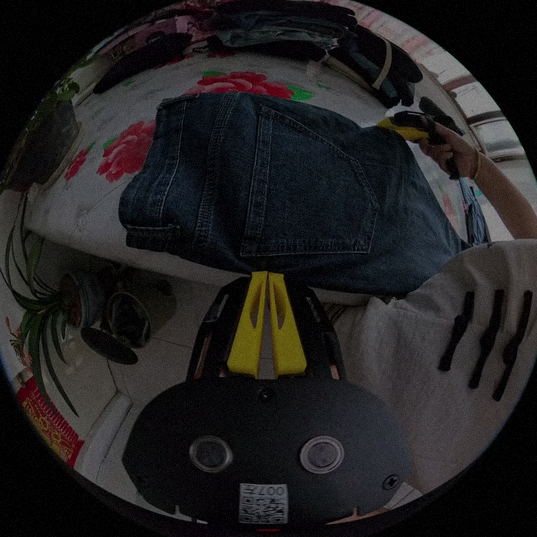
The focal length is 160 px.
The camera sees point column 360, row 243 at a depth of 6.4 inches.
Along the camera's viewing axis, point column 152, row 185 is 4.2 inches out.
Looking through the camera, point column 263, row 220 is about 5.5 inches away.
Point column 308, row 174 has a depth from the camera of 5.6 inches.
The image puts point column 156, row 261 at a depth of 5.8 inches.
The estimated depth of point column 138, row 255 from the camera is 5.7 inches.
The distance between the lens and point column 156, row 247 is 5.2 inches.
